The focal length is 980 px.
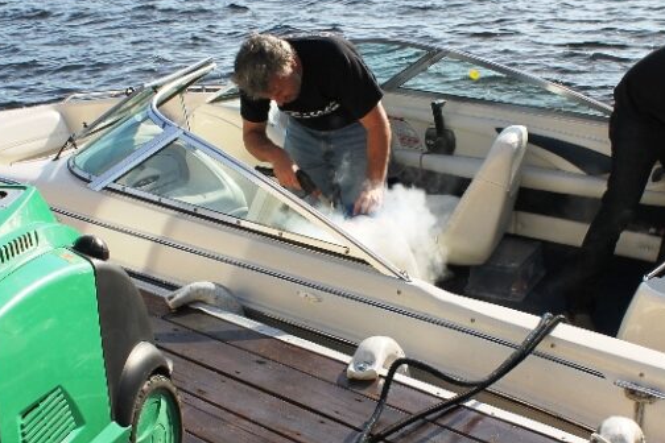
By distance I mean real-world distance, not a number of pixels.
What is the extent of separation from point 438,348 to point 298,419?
0.81 meters

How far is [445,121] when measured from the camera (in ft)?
19.7

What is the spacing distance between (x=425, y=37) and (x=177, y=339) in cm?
1115

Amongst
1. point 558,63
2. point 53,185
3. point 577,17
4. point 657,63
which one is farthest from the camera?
point 577,17

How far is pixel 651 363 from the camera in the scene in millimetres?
3813

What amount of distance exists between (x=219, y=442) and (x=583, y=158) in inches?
110

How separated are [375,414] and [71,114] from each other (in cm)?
438

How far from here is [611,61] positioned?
41.7ft

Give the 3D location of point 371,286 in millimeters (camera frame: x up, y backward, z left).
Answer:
(-306, -4587, -182)

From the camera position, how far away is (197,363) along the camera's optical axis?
4395mm

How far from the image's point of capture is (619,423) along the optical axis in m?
3.54

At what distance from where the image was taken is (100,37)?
17.3 metres

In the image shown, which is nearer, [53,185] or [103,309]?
[103,309]

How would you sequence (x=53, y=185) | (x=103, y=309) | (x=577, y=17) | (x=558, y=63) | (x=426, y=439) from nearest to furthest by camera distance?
(x=103, y=309) < (x=426, y=439) < (x=53, y=185) < (x=558, y=63) < (x=577, y=17)

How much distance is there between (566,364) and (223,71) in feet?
34.3

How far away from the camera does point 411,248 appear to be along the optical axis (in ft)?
16.6

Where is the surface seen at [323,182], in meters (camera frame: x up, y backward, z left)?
(0.21, -5.31, 0.05)

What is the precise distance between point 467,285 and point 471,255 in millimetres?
183

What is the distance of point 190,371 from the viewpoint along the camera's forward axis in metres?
4.33

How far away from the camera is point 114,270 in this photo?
2898mm

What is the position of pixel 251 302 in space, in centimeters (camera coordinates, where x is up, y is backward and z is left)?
(-42, -504, 42)

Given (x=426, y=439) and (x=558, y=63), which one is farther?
(x=558, y=63)

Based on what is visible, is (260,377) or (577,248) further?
(577,248)
